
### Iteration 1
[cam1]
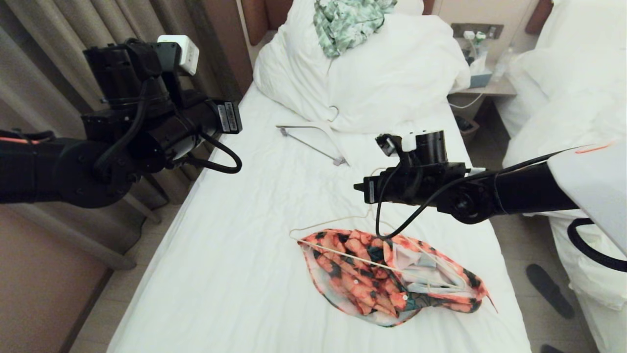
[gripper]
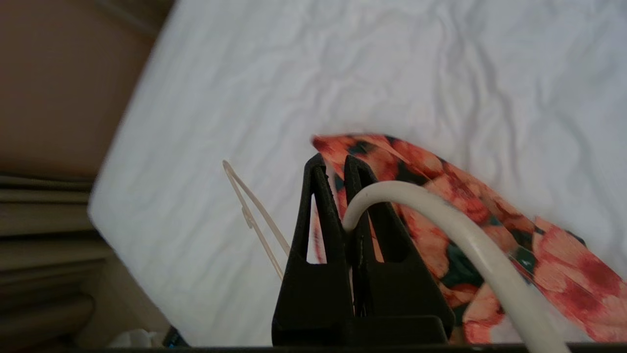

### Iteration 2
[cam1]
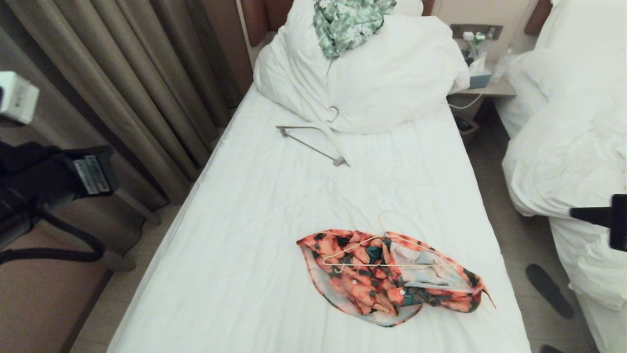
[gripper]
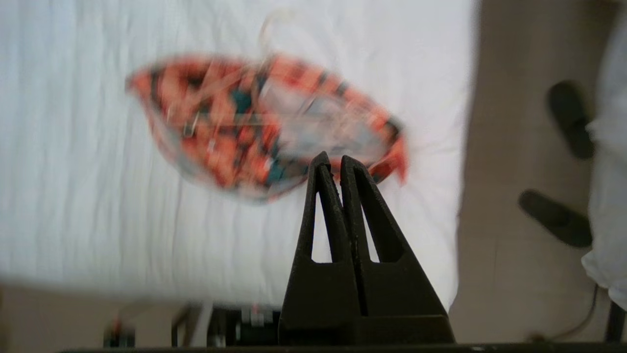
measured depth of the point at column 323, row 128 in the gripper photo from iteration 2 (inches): 22.9
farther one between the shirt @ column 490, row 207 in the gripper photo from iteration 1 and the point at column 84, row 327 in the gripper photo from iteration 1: point at column 84, row 327 in the gripper photo from iteration 1
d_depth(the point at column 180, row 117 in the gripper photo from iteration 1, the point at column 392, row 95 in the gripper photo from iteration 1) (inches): 6.7
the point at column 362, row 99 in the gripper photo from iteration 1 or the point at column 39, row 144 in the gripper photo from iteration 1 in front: point at column 362, row 99 in the gripper photo from iteration 1
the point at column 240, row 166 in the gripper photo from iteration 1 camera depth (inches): 21.5
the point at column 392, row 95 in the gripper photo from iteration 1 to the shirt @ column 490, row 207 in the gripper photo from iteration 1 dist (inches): 7.7
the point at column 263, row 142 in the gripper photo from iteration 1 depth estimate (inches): 20.9
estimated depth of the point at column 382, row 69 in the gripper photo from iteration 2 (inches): 24.1
